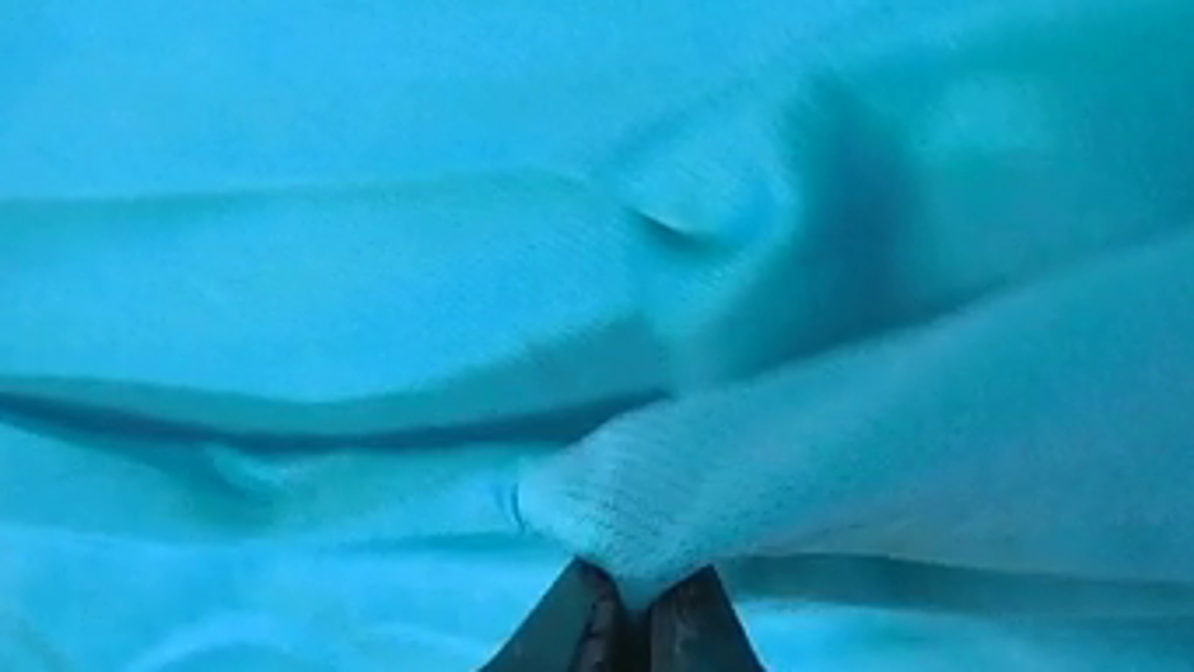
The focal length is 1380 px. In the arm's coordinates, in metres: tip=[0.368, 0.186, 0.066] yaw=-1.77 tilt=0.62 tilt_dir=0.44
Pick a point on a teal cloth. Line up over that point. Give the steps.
Teal cloth: at (635, 589)
Where the gripper would land: (765, 450)
Gap right in the picture ≈ 0.009 m, after correcting for the viewing angle (in raw pixels, the point is left of the landing spot)
Gap up in the picture ≈ 0.010 m, after correcting for the viewing angle (in raw pixels, the point is below the landing spot)
Picture right, in the arm's axes = (cos(yaw), sin(yaw)) = (cos(-1.77), sin(-1.77)) = (-0.198, -0.980)
Picture up, in the arm's axes = (-sin(yaw), cos(yaw)) = (0.980, -0.198)
Move = gap right × picture right + gap up × picture up = 0.009 × (-0.198, -0.980) + 0.010 × (0.980, -0.198) = (0.008, -0.011) m
New position = tip + move = (0.368, 0.186) + (0.008, -0.011) = (0.376, 0.175) m
Distance to move = √(0.008² + (-0.011)²) = 0.014 m
Lined up already (within 0.02 m)? 0.014 < 0.02, so yes
